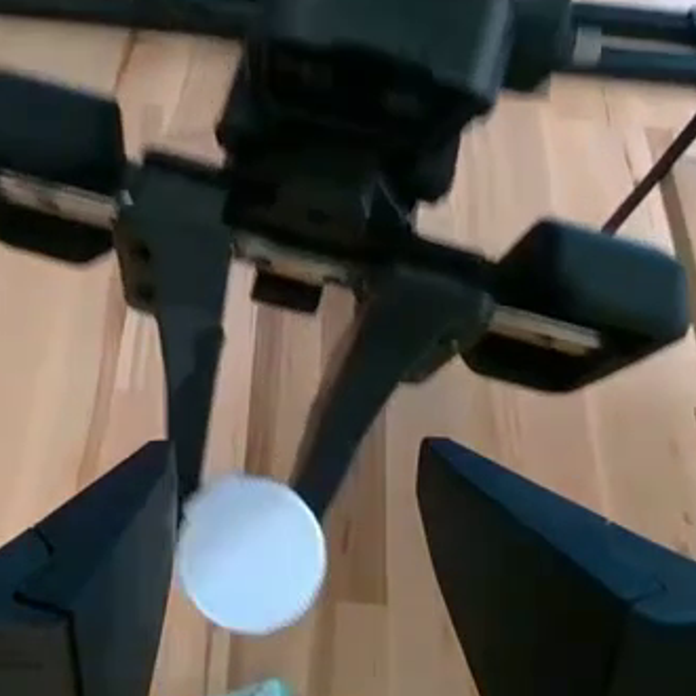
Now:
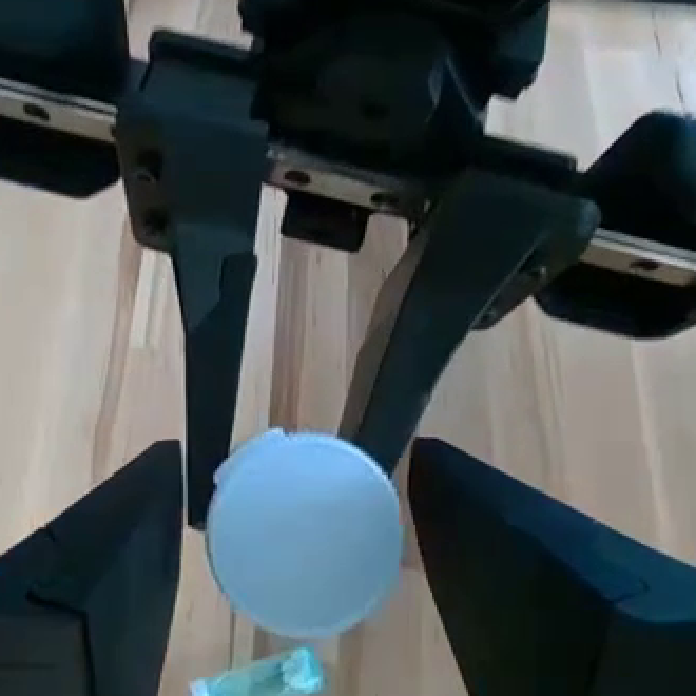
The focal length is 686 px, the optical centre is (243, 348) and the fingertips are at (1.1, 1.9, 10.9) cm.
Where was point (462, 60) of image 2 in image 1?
[390, 178]
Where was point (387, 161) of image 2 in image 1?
[333, 250]
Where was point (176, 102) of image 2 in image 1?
[163, 210]
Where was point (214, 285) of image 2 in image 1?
[189, 354]
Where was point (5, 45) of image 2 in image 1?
[24, 153]
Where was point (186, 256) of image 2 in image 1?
[168, 325]
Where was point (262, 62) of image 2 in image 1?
[233, 174]
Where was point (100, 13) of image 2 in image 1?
[101, 131]
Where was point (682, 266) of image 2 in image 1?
[571, 339]
